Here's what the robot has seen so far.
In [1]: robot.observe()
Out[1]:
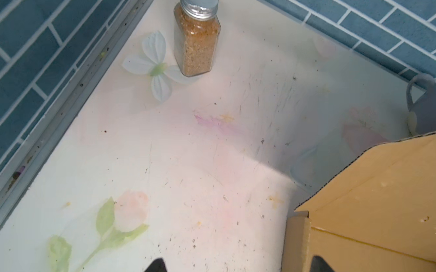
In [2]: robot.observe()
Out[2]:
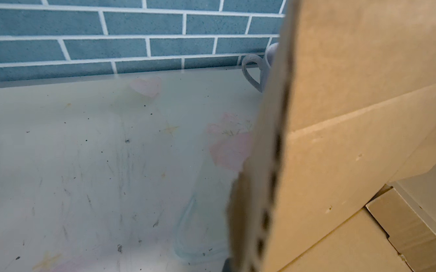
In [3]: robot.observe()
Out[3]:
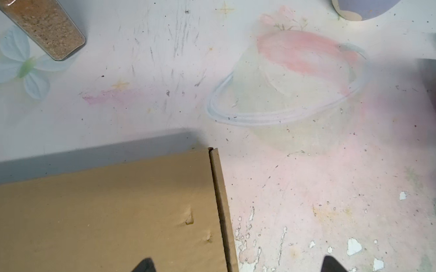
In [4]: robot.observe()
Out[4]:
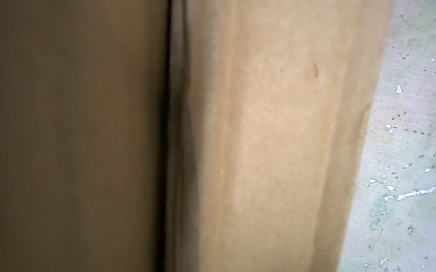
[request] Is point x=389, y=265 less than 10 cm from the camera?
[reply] nope
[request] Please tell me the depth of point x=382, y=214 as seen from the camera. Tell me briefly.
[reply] Maybe 19.2 cm.
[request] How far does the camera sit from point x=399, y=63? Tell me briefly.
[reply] Around 17.4 cm.
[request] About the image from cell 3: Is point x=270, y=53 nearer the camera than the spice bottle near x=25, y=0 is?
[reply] nope
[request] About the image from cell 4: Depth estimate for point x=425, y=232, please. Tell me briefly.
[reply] Around 18.4 cm.
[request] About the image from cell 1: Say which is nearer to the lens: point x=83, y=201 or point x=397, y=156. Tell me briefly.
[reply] Should be point x=397, y=156.
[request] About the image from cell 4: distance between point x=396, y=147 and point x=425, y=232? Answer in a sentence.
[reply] It comes to 7.8 cm.
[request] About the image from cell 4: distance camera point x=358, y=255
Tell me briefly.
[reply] Close to 20.2 cm.
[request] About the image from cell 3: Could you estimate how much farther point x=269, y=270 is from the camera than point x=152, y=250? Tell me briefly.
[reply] Estimated 4.2 cm.
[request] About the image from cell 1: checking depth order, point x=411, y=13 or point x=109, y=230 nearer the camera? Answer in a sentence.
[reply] Point x=109, y=230 is closer.
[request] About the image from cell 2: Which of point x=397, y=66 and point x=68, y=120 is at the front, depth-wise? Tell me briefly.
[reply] Point x=397, y=66, I think.
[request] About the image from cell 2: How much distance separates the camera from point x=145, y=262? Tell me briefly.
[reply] Roughly 24.7 cm.
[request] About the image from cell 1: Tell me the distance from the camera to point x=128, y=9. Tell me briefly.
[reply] Roughly 43.0 cm from the viewpoint.
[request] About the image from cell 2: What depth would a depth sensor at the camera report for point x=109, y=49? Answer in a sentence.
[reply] Point x=109, y=49 sits about 39.4 cm away.
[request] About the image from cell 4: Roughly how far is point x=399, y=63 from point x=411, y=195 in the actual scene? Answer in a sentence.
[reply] I'd say 11.0 cm.
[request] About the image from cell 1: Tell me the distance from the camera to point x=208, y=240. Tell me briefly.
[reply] Depth: 28.5 cm.
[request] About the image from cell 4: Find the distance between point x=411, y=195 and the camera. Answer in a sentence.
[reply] I'd estimate 18.3 cm.
